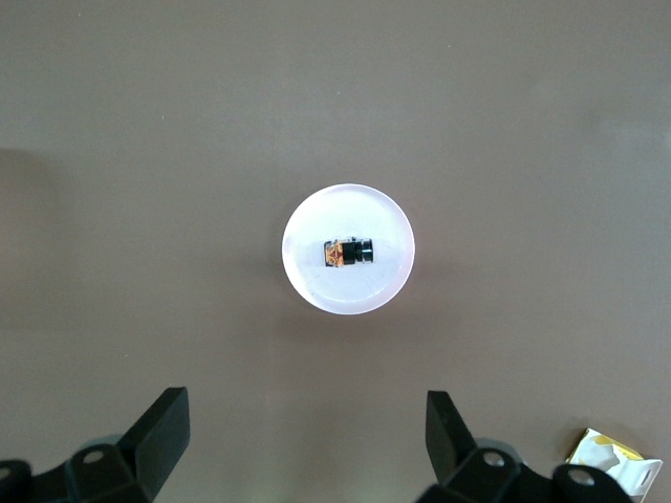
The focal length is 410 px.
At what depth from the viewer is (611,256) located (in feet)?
1.964

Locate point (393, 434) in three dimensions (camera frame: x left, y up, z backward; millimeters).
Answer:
(-88, -287, -640)

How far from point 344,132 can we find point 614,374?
561 millimetres

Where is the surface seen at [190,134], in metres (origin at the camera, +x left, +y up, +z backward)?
(0.203, 0.163, -0.555)

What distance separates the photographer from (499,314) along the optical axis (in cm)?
61.0

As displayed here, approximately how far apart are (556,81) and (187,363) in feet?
2.190

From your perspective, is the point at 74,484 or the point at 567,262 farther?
the point at 567,262

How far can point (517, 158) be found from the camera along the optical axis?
1.874 ft

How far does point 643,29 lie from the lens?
545 mm

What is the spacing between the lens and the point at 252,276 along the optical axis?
59.1cm

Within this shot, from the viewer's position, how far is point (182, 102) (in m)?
0.547

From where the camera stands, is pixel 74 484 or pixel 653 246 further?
pixel 653 246

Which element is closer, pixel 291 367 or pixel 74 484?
pixel 74 484

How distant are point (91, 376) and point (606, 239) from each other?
799 mm

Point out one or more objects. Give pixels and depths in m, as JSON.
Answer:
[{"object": "pink plate", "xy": [348, 288], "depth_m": 0.595}, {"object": "orange switch", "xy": [348, 253], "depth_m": 0.558}, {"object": "yellow-white packet", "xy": [613, 458], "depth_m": 0.639}]

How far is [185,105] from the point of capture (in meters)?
0.548

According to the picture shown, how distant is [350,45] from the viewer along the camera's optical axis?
54.0 centimetres

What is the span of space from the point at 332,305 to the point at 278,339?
9.9cm
